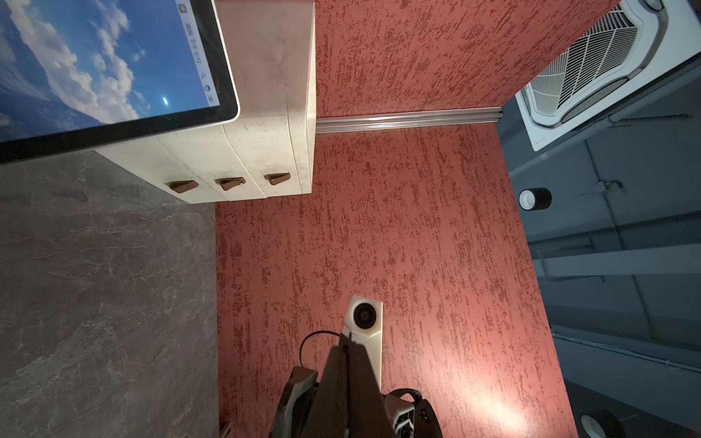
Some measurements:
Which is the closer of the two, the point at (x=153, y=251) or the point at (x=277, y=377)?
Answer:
The point at (x=153, y=251).
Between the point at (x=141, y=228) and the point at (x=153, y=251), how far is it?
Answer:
About 4.2 cm.
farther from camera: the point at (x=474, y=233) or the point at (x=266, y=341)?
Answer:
The point at (x=474, y=233).
